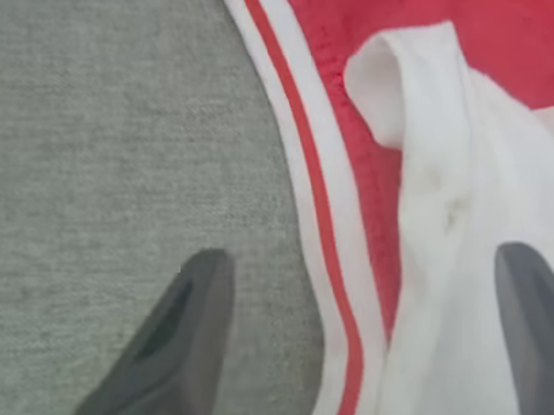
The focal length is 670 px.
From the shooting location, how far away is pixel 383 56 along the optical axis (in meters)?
0.15

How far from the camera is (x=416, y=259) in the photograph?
126 mm

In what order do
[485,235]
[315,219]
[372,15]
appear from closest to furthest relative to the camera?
1. [485,235]
2. [315,219]
3. [372,15]

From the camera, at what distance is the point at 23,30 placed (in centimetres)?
17.7

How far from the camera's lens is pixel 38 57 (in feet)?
0.57

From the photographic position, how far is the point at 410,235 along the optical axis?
0.13 metres

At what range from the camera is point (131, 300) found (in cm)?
14.9

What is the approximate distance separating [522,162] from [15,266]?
0.359ft

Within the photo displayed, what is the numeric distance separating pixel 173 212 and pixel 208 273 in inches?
2.42

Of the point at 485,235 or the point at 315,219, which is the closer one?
the point at 485,235

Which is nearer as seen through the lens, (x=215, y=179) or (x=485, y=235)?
(x=485, y=235)

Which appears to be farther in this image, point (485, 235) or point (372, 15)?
point (372, 15)

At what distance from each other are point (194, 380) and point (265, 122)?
0.10m

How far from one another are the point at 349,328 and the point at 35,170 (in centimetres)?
7.9

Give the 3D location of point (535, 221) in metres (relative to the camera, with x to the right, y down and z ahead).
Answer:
(0.054, 0.003, 0.132)

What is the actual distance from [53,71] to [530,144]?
11.5cm

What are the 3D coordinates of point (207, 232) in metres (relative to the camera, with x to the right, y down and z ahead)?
(-0.015, 0.006, 0.157)

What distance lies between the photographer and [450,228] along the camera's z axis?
127 millimetres

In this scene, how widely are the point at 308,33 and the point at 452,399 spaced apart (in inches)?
3.95

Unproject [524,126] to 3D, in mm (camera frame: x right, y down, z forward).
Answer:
(55, -18, 142)

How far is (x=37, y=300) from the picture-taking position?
0.485 ft

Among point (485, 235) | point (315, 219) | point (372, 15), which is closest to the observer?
point (485, 235)

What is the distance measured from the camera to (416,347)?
121 mm
